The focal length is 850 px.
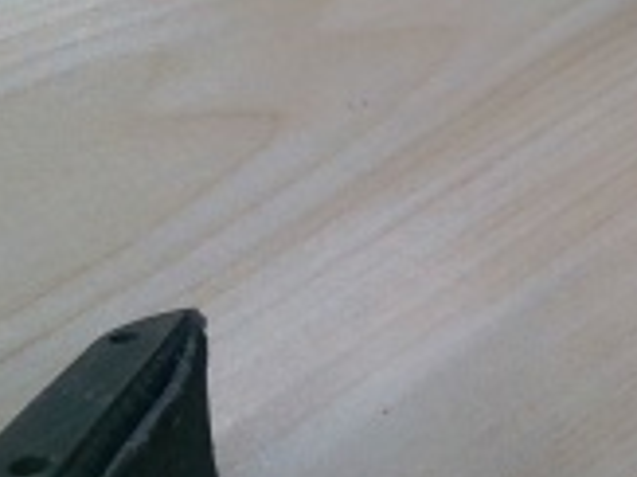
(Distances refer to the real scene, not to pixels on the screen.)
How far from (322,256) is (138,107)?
0.042 m

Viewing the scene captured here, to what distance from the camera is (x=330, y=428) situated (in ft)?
0.414

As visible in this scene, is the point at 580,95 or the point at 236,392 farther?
the point at 580,95

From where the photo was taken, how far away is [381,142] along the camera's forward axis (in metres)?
0.153

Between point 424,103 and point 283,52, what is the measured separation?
2.8 centimetres

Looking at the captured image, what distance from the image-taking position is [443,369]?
0.132 metres

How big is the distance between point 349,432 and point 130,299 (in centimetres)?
4.0

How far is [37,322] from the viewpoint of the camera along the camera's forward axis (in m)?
0.132

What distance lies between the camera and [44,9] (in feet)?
0.531

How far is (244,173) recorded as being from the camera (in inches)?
5.82

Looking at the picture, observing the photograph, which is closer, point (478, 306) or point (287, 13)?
point (478, 306)

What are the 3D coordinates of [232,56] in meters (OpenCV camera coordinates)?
(-0.015, -0.033, 0.160)

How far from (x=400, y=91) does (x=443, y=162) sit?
17mm

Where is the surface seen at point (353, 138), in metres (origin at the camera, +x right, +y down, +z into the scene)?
(0.007, -0.017, 0.153)

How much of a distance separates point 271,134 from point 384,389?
50 millimetres

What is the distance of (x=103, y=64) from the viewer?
15.7 centimetres

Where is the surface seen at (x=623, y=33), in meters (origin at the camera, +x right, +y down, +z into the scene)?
(0.063, -0.042, 0.172)

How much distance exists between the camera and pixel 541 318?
5.42 inches

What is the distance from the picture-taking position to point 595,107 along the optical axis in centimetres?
16.1

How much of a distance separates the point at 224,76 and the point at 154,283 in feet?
0.141

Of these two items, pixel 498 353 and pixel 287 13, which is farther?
pixel 287 13
